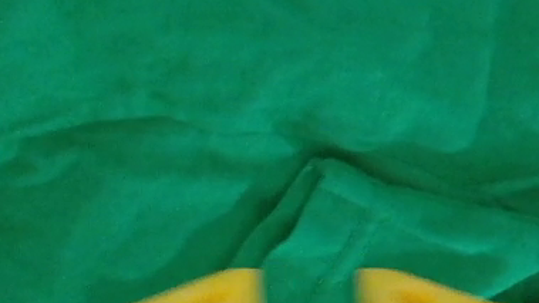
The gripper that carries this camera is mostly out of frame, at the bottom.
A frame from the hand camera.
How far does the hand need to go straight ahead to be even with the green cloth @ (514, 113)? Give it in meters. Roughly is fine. 0.08
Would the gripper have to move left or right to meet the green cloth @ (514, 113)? right
